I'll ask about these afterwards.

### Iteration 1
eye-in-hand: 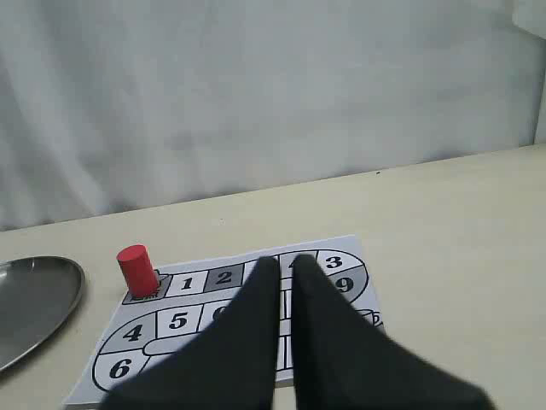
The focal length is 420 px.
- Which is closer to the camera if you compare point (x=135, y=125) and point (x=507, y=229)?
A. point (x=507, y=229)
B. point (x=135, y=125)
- A
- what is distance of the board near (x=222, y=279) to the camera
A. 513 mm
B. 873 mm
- A

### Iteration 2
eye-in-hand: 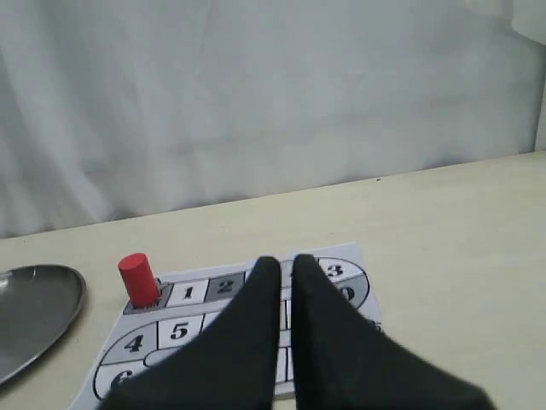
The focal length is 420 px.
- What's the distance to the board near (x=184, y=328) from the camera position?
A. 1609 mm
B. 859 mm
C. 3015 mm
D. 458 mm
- D
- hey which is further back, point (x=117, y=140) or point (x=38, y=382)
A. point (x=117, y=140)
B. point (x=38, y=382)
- A
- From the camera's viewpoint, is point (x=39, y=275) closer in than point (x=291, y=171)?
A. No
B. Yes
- B

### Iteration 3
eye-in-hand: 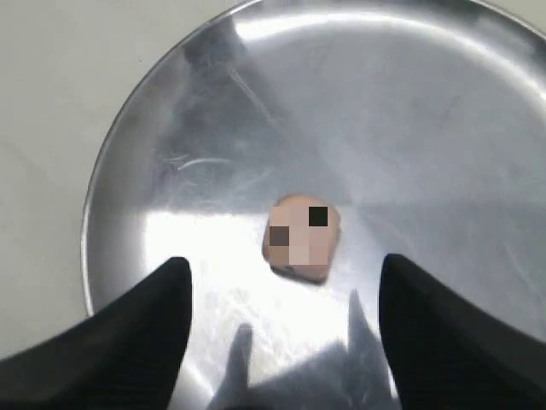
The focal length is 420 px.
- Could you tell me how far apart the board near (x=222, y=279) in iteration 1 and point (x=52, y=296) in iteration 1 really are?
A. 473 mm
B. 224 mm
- B
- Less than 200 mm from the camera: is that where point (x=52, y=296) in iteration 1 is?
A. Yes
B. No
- B

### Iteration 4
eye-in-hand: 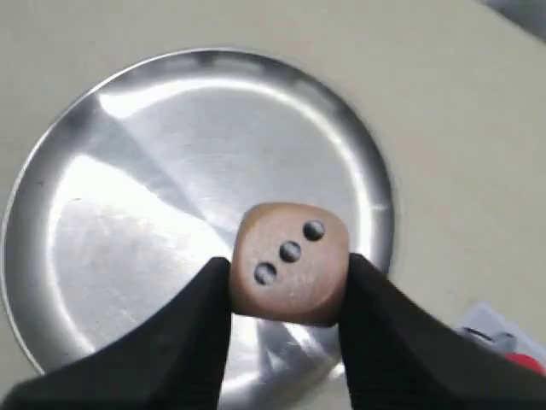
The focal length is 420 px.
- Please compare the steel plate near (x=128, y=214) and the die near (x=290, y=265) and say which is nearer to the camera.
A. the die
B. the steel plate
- A
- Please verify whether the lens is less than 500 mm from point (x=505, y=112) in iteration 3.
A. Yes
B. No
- A
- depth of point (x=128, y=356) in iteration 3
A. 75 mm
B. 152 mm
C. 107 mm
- A
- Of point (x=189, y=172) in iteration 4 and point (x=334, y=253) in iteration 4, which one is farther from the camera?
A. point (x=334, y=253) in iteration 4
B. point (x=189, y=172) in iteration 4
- B
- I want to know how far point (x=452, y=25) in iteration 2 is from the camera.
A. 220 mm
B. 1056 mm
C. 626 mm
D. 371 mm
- C
